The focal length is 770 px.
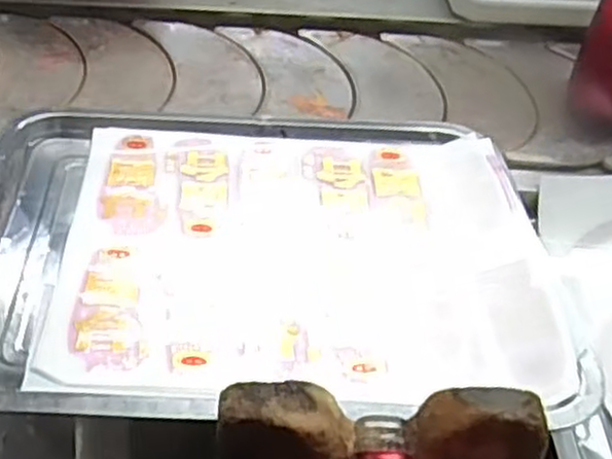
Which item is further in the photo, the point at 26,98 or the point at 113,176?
the point at 26,98

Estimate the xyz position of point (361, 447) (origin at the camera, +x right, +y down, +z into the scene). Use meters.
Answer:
(0.020, 0.081, 0.297)

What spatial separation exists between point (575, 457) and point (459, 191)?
6.96 inches

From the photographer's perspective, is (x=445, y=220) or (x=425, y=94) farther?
(x=425, y=94)

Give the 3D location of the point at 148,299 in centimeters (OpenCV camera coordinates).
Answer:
(-9.0, 4.0, 43.2)

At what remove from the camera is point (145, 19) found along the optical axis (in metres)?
0.694

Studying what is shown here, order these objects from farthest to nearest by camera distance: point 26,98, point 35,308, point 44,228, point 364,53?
point 364,53 → point 26,98 → point 44,228 → point 35,308

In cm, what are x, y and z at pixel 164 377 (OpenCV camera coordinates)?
(-7.2, 7.4, 38.6)

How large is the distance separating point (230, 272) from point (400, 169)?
154mm

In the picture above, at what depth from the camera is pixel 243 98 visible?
2.060 feet

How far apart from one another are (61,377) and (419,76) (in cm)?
42.3

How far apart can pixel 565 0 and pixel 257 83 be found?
28.4 centimetres

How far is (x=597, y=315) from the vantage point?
512 millimetres

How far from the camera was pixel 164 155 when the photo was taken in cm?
52.7

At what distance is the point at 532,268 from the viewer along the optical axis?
46.1 cm

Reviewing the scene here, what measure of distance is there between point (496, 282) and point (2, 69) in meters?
0.441

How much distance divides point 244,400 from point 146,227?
210 millimetres

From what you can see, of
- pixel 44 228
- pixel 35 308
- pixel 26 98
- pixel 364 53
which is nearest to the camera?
pixel 35 308

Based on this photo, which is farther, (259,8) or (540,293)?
(259,8)

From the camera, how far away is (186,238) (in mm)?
471

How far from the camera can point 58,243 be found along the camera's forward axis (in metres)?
0.458

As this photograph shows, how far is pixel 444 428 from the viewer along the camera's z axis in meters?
0.299

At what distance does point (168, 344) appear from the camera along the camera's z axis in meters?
0.406
